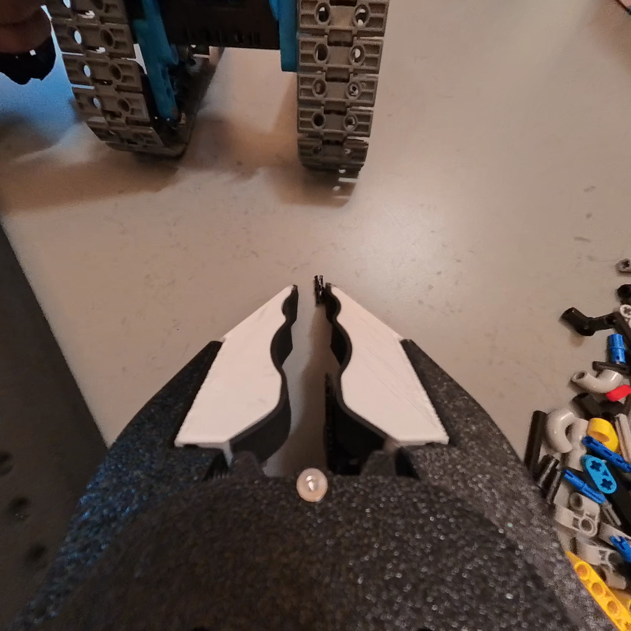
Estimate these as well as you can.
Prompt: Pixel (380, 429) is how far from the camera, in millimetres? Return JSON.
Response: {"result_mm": 65}

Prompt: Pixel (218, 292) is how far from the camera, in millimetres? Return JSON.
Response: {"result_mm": 156}

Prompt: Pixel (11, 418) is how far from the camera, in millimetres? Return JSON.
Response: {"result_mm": 123}

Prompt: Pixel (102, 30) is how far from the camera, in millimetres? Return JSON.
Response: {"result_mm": 120}

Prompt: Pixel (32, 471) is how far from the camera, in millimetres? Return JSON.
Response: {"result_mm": 118}

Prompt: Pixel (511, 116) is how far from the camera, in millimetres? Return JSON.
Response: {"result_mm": 180}

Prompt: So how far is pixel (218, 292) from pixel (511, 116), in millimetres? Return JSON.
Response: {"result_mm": 228}

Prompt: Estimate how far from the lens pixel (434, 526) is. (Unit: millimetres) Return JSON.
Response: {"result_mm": 46}

